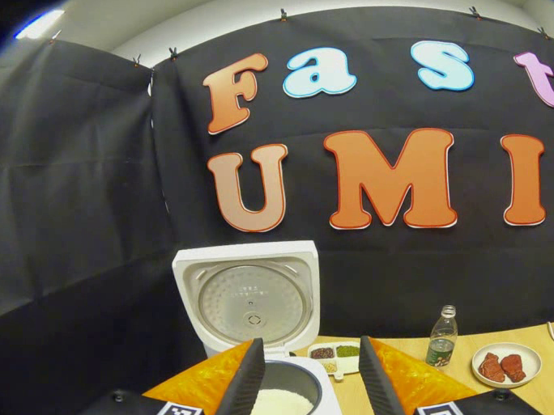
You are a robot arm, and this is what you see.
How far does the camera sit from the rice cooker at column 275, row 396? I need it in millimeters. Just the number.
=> 396
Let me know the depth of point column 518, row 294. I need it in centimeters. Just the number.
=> 44.3
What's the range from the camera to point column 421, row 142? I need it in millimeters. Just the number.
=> 590
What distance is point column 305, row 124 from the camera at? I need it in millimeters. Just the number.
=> 757
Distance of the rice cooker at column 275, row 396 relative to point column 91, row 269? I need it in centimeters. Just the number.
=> 64.3
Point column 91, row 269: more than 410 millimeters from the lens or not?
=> yes
